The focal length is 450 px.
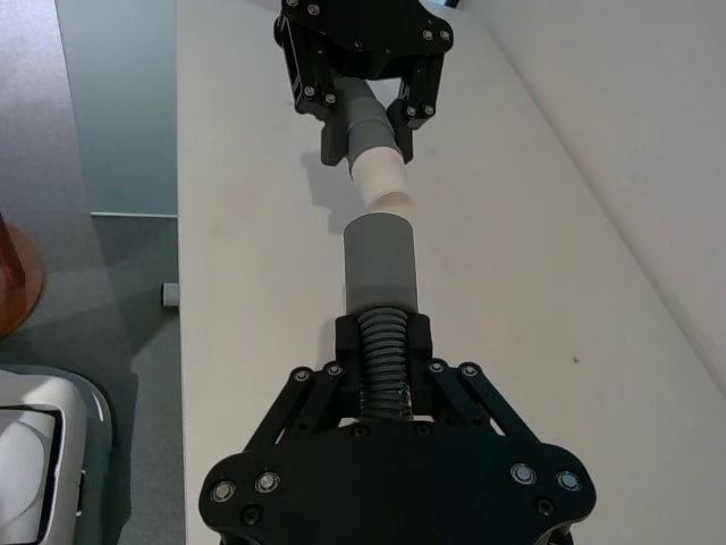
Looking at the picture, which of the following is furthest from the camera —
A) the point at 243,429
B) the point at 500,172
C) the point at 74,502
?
the point at 74,502

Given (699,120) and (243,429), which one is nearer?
(243,429)

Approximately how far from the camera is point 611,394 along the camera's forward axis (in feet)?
1.131

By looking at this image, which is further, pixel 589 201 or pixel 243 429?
pixel 589 201

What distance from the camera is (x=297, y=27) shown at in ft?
0.674

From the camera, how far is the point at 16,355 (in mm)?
859

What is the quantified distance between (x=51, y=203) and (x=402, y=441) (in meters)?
1.216

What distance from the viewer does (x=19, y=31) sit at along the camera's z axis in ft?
4.313

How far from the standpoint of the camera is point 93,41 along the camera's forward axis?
0.718m

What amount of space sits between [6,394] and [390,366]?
2.417 feet

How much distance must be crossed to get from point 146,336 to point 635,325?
0.892 meters

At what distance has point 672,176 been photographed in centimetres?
42.7

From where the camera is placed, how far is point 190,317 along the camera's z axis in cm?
29.8

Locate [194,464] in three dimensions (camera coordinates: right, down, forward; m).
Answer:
(-0.095, 0.108, 0.247)

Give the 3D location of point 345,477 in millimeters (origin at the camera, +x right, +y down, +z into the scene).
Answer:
(-5, 48, 105)

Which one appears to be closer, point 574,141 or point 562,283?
point 562,283

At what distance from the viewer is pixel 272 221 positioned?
1.173 ft

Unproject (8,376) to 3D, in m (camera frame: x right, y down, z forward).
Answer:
(-0.547, 0.160, 0.677)

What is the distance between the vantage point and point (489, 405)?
13.7 centimetres

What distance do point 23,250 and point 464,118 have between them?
3.182 ft

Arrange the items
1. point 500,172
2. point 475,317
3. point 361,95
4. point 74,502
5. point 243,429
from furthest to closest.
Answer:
point 74,502, point 500,172, point 475,317, point 243,429, point 361,95

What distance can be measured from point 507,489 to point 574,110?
53.3 centimetres

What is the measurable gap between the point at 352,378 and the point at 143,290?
968mm
